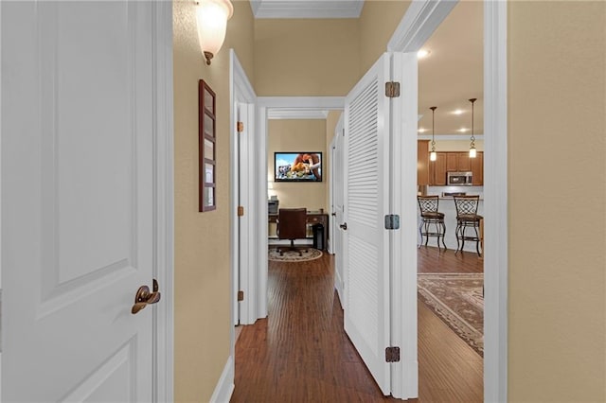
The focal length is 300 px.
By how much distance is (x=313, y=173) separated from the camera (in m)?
6.71

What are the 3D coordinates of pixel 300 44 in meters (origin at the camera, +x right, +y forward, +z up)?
(-0.02, 2.76, 1.43)

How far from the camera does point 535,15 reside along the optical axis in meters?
0.73

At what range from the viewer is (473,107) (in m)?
5.63

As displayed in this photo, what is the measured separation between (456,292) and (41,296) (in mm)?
3938

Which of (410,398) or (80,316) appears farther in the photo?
(410,398)

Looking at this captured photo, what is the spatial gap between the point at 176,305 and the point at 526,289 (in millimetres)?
1097

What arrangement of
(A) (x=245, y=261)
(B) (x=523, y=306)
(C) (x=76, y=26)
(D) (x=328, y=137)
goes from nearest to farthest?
(C) (x=76, y=26)
(B) (x=523, y=306)
(A) (x=245, y=261)
(D) (x=328, y=137)

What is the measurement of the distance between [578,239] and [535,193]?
15 centimetres

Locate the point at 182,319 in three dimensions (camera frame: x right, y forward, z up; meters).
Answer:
(-0.47, 1.17, -0.45)

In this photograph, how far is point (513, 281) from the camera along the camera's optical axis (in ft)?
2.67

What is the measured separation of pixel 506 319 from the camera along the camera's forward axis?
2.75 feet

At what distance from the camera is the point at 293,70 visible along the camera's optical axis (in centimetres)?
276

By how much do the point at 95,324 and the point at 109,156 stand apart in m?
0.39

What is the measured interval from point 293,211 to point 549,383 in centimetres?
516

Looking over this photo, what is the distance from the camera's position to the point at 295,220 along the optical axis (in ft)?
19.1

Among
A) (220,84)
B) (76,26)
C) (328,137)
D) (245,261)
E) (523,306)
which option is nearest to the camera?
(76,26)

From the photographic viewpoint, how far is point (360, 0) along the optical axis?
2506mm

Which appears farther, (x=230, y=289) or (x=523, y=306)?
(x=230, y=289)

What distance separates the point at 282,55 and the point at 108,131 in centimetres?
235

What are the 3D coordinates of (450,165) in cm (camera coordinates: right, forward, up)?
(386, 796, 96)

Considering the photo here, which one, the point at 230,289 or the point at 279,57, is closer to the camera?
the point at 230,289

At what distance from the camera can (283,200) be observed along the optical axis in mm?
6785
